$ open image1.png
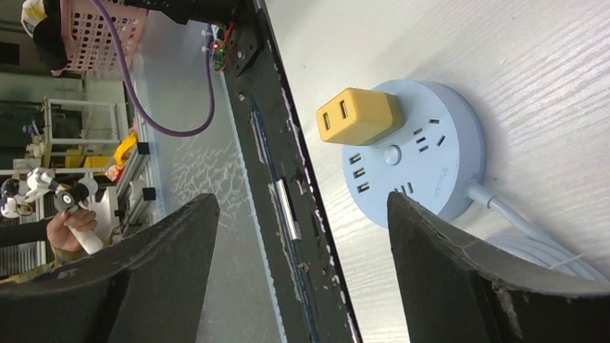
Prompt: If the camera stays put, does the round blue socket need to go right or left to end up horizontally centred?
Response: left

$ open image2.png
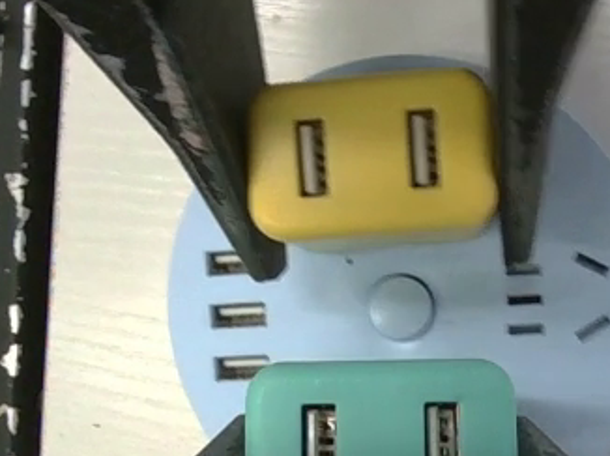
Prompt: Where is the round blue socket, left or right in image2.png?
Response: right

